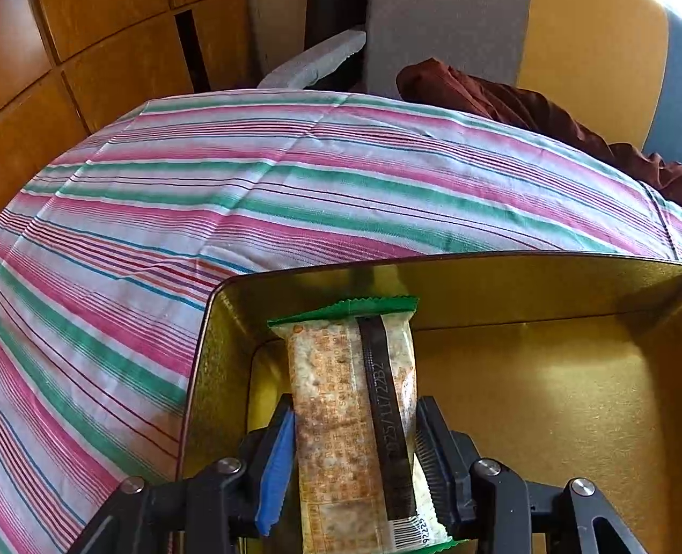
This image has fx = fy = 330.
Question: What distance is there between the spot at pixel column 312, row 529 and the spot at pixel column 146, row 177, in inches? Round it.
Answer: 13

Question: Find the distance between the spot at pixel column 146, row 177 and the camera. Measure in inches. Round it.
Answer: 11

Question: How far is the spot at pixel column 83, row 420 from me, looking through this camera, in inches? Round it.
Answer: 5

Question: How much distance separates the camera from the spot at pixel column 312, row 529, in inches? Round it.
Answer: 3

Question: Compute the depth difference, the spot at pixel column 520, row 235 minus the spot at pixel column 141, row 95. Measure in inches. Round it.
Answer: -18

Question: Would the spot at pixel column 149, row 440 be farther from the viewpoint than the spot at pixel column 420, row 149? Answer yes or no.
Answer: No.

